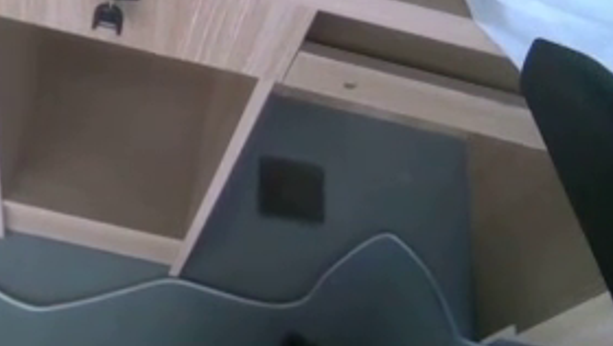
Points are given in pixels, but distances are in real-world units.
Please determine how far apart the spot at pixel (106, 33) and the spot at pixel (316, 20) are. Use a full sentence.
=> The distance from the spot at pixel (106, 33) to the spot at pixel (316, 20) is 179 mm.
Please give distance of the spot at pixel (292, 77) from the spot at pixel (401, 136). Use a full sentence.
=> The segment joining the spot at pixel (292, 77) and the spot at pixel (401, 136) has a length of 764 mm.
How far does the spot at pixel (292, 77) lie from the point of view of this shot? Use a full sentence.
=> The distance from the camera to the spot at pixel (292, 77) is 625 mm.
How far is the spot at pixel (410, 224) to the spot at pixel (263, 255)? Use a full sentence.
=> The segment joining the spot at pixel (410, 224) and the spot at pixel (263, 255) has a length of 265 mm.
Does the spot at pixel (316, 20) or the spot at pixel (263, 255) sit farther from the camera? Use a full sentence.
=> From the camera's viewpoint, the farther of the spot at pixel (316, 20) and the spot at pixel (263, 255) is the spot at pixel (263, 255).
